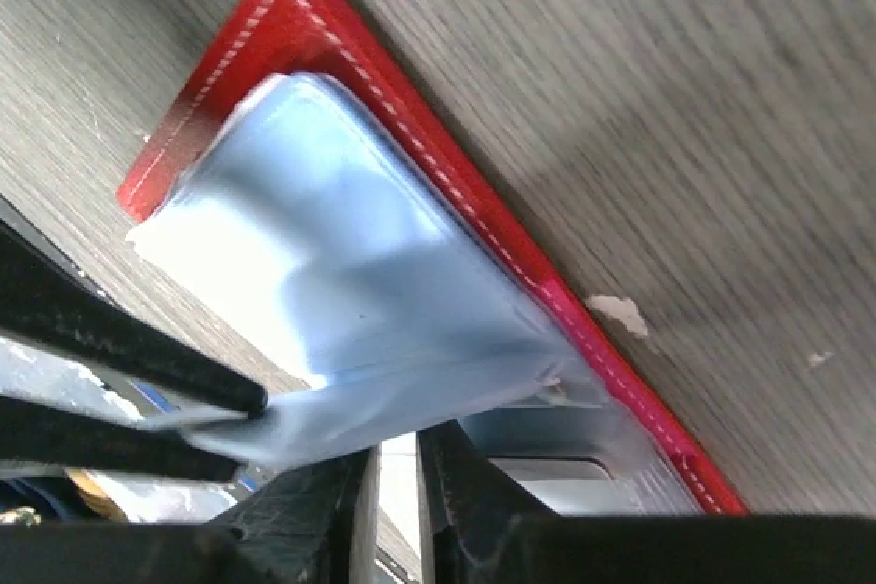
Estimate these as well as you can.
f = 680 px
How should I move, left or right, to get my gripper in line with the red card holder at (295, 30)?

left

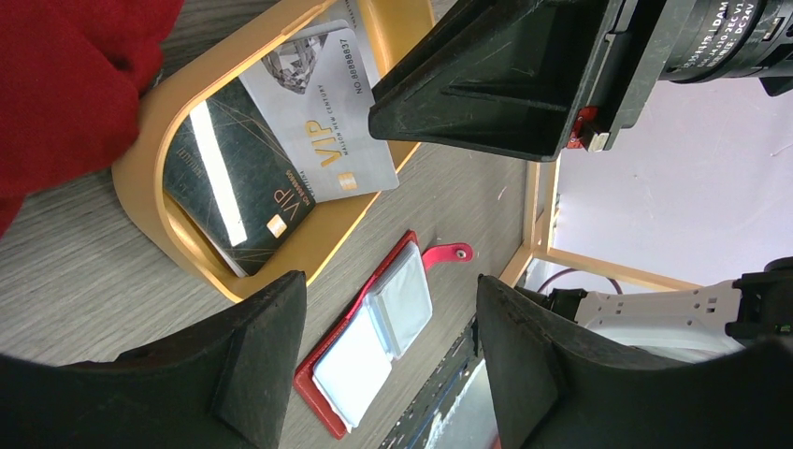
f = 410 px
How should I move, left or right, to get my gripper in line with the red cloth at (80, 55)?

left

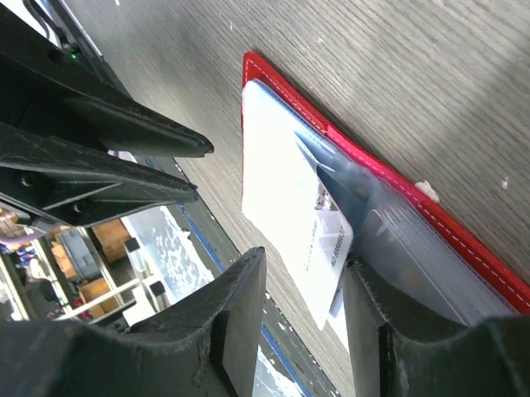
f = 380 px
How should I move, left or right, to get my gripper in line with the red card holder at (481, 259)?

right

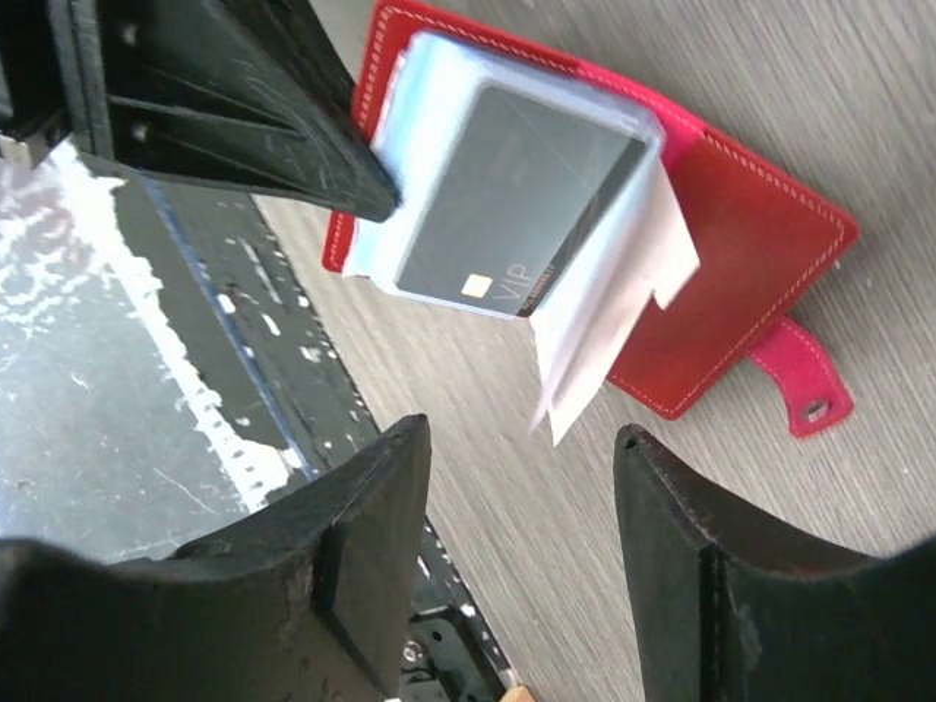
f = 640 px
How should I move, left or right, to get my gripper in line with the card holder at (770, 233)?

right

